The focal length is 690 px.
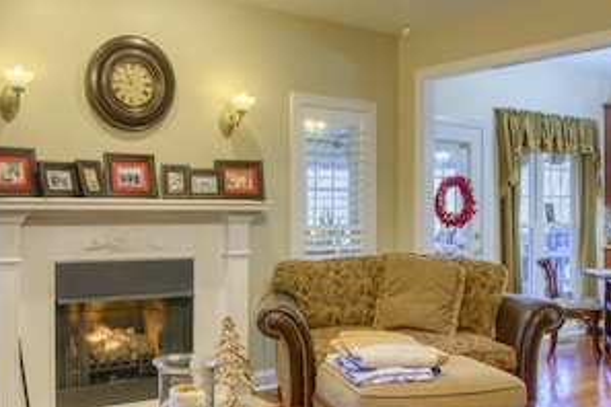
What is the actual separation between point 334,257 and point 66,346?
75.1 inches

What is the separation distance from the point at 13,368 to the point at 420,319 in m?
2.44

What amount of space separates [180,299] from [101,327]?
1.72 feet

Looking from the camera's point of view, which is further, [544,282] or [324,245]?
[544,282]

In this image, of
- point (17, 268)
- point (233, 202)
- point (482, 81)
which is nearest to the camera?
point (17, 268)

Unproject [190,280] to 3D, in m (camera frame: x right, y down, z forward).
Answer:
(-0.76, 0.51, 4.51)

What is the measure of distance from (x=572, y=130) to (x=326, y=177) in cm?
339

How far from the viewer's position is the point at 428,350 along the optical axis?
3.49 m

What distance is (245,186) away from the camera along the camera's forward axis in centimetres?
475

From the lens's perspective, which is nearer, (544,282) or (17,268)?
(17,268)

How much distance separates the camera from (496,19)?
5.02m

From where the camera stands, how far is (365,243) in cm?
550

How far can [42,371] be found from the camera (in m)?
3.94

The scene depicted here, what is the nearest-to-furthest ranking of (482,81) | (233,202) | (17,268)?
1. (17,268)
2. (233,202)
3. (482,81)

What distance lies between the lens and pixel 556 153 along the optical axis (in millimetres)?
7299

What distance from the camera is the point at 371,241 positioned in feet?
18.2

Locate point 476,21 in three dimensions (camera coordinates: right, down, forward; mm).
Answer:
(1248, -1336, 5152)

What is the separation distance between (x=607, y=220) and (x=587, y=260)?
0.69 meters

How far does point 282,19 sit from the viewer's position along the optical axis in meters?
5.04

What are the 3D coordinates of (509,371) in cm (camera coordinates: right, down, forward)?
(119, 99, 411)

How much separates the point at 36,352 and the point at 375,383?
1.99m

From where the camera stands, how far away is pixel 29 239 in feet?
12.7

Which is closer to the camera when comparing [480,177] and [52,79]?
[52,79]
